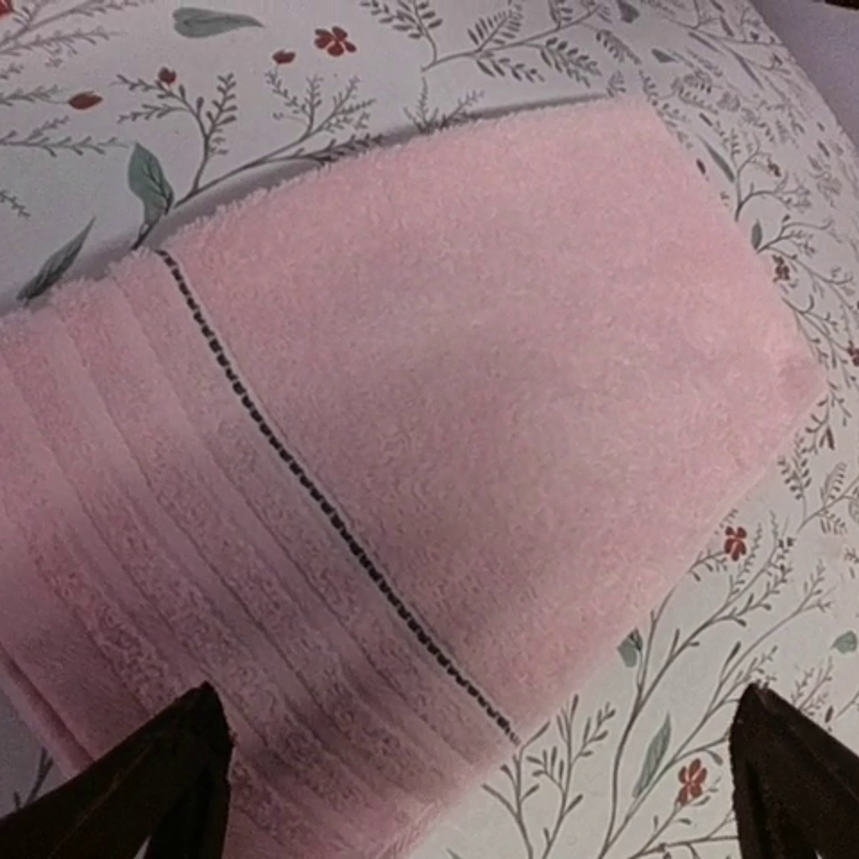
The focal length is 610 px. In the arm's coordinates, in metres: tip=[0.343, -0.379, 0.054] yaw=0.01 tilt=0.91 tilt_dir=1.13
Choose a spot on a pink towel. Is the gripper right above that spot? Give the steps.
Pink towel: at (369, 451)
Where the gripper would land: (397, 706)
Error right in the image ≈ -0.009 m
Error up in the image ≈ 0.058 m
Image right, in the arm's axes = (cos(yaw), sin(yaw)) = (cos(0.01), sin(0.01)) = (1.000, 0.010)
Image up, in the arm's axes = (-sin(yaw), cos(yaw)) = (-0.010, 1.000)
Move = error right × image right + error up × image up = -0.009 × (1.000, 0.010) + 0.058 × (-0.010, 1.000) = (-0.010, 0.058) m
New position = tip + move = (0.343, -0.379) + (-0.010, 0.058) = (0.333, -0.321) m
Length of the move = √((-0.010)² + 0.058²) = 0.059 m
Lined up (within 0.02 m)? 0.059 ≥ 0.02, so no
